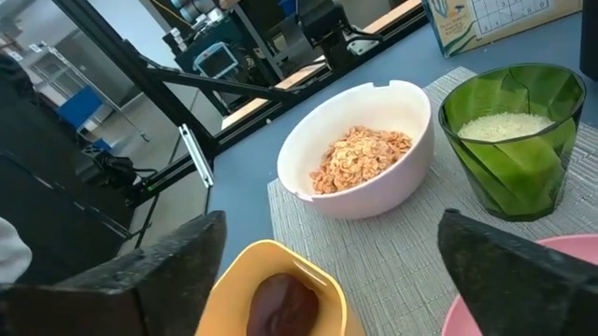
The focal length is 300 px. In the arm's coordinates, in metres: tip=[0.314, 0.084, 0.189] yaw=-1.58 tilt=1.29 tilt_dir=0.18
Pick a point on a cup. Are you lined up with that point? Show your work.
Cup: pixel (512, 140)
Where the gripper would land, going straight down: below the picture
Gap right in the picture ≈ 0.092 m
Gap up in the picture ≈ 0.091 m
Picture right, in the arm's axes = (cos(yaw), sin(yaw)) = (cos(-1.58), sin(-1.58)) = (-0.009, -1.000)
Picture up, in the arm's axes = (-sin(yaw), cos(yaw)) = (1.000, -0.009)
Move = gap right * picture right + gap up * picture up = 0.092 * (-0.009, -1.000) + 0.091 * (1.000, -0.009) = (0.090, -0.093) m
New position = tip + move = (0.314, 0.084) + (0.090, -0.093) = (0.404, -0.009) m
Distance to move = sqrt(0.090^2 + (-0.093)^2) = 0.129 m
Lined up (within 0.02 m)? 0.129 >= 0.02, so no
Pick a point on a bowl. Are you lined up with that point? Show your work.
Bowl: pixel (360, 154)
Where the gripper would land, going straight down: below the picture
Gap right in the picture ≈ -0.019 m
Gap up in the picture ≈ 0.202 m
Picture right, in the arm's axes = (cos(yaw), sin(yaw)) = (cos(-1.58), sin(-1.58)) = (-0.009, -1.000)
Picture up, in the arm's axes = (-sin(yaw), cos(yaw)) = (1.000, -0.009)
Move = gap right * picture right + gap up * picture up = -0.019 * (-0.009, -1.000) + 0.202 * (1.000, -0.009) = (0.202, 0.017) m
New position = tip + move = (0.314, 0.084) + (0.202, 0.017) = (0.516, 0.101) m
Distance to move = sqrt(0.202^2 + 0.017^2) = 0.203 m
Lined up (within 0.02 m)? 0.203 >= 0.02, so no
